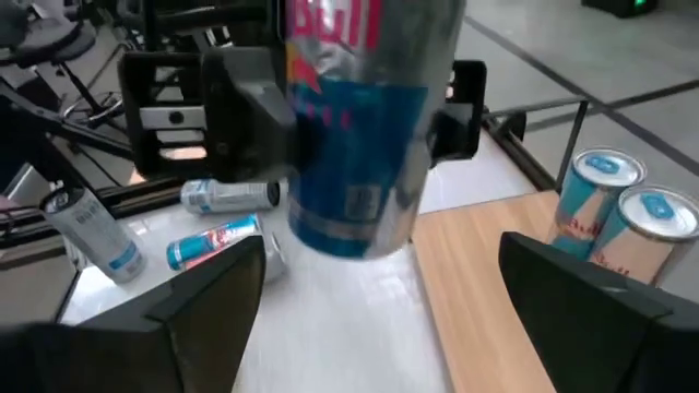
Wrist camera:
Relative to the gripper, the silvery canned beverage at 649,234 is on the right.
The approach depth from the fingertips to the silvery canned beverage at 649,234 is about 5.1 in.
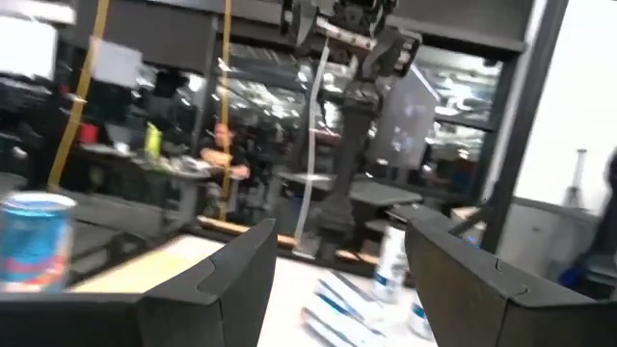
Relative to the gripper, the can at 37,212 is on the left.
The approach depth from the fingertips to the can at 37,212 is about 6.2 in.
